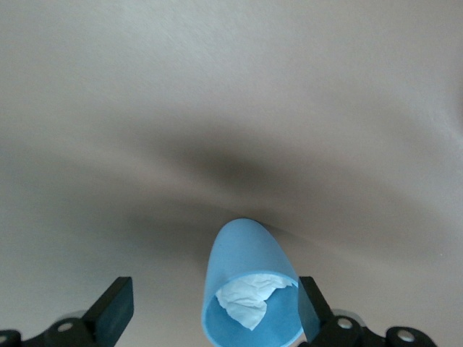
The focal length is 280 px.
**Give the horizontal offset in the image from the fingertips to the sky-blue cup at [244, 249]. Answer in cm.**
right by 1.9 centimetres

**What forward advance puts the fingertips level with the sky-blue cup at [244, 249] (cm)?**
5.5 centimetres

